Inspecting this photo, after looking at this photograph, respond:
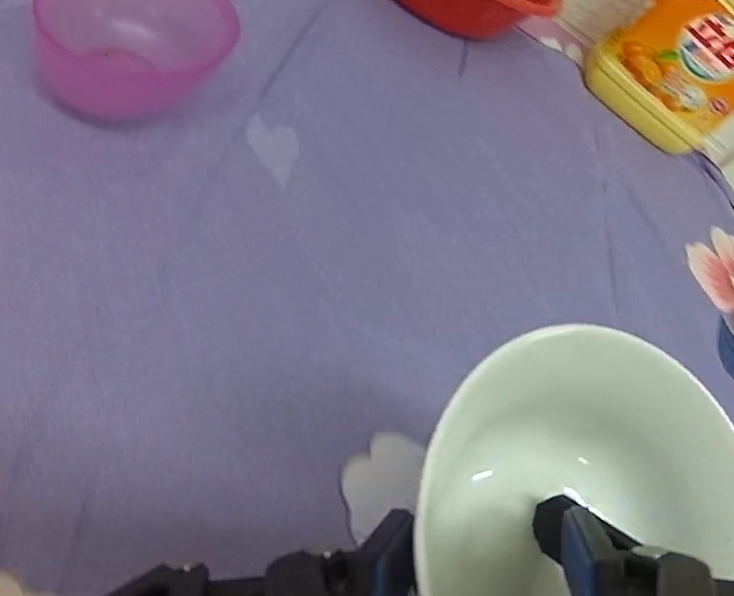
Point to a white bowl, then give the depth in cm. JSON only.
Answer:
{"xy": [583, 477], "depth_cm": 17.1}

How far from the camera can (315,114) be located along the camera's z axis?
0.348m

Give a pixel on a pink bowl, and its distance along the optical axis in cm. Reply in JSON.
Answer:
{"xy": [133, 36], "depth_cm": 31.0}

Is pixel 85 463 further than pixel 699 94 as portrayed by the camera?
No

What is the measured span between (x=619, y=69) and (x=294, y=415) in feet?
1.574

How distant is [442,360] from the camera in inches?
11.53

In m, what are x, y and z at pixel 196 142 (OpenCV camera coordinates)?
(-0.083, -0.073, 0.294)

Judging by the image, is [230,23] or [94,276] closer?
[94,276]

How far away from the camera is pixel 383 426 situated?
25.8 cm

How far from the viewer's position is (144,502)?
0.197 m

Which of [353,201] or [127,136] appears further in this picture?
[353,201]

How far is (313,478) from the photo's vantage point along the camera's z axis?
0.231 m

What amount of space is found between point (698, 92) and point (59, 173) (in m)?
0.537

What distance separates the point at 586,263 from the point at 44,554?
1.141 ft

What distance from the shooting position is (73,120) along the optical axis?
264 millimetres

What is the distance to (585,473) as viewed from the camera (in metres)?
0.171

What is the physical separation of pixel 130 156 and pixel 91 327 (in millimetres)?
87

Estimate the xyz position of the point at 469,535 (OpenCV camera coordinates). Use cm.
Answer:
(2.5, 6.0, 15.4)

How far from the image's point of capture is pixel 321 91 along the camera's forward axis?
1.184 ft
